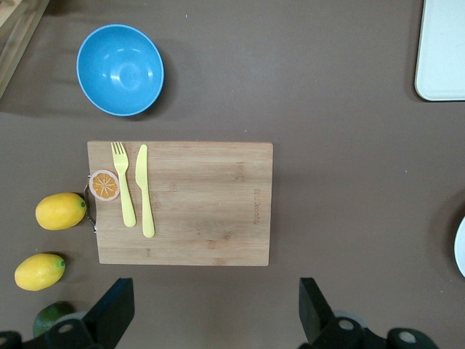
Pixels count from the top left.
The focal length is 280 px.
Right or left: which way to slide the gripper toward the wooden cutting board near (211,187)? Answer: left
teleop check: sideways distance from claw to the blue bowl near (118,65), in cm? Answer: left by 18.3 centimeters
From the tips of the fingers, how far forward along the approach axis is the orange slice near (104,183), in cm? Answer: around 34.5 centimeters
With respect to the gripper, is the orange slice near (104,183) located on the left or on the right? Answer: left
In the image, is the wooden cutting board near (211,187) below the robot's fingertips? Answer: no
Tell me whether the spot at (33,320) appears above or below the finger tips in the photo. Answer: below
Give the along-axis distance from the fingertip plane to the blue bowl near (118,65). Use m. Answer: around 0.321 meters
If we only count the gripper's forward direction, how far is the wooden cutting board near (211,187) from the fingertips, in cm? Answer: around 34.9 centimeters
